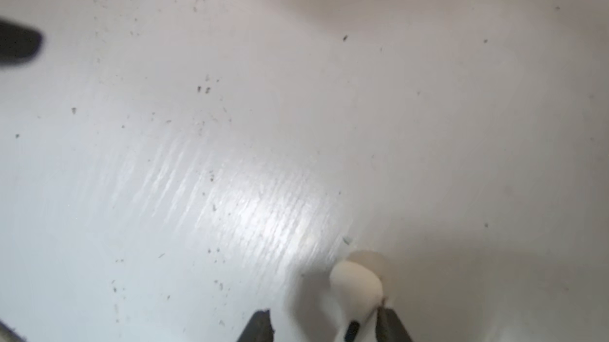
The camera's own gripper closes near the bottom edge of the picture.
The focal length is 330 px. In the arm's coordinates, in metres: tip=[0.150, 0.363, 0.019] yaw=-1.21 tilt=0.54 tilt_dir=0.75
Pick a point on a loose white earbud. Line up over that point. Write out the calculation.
Loose white earbud: pixel (355, 293)
Going straight down, the gripper lands at: (328, 312)
Error right in the picture ≈ 0.009 m
Error up in the picture ≈ 0.008 m
Picture right, in the arm's axes = (cos(yaw), sin(yaw)) = (cos(-1.21), sin(-1.21)) = (0.353, -0.936)
Picture up, in the arm's axes = (-sin(yaw), cos(yaw)) = (0.936, 0.353)
Move = error right * picture right + error up * picture up = 0.009 * (0.353, -0.936) + 0.008 * (0.936, 0.353) = (0.011, -0.006) m
Target = tip + move = (0.150, 0.363) + (0.011, -0.006) = (0.161, 0.357) m
Distance to move = sqrt(0.011^2 + (-0.006)^2) = 0.013 m
Already lined up (within 0.02 m)? 0.013 < 0.02, so yes
